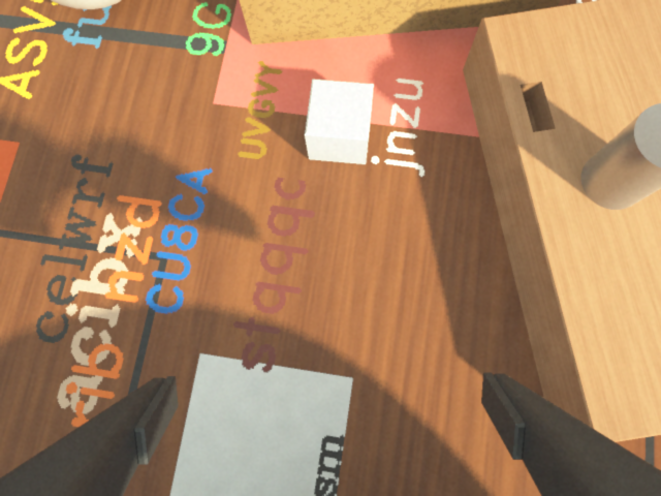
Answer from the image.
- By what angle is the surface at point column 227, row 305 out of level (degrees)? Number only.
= 0
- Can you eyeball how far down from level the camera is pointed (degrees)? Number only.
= 76
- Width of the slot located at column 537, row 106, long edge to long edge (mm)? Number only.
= 8
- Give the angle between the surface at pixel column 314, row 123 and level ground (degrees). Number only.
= 0
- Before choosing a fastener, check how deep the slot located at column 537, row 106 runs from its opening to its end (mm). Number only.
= 13
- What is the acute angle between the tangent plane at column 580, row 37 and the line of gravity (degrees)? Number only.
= 90
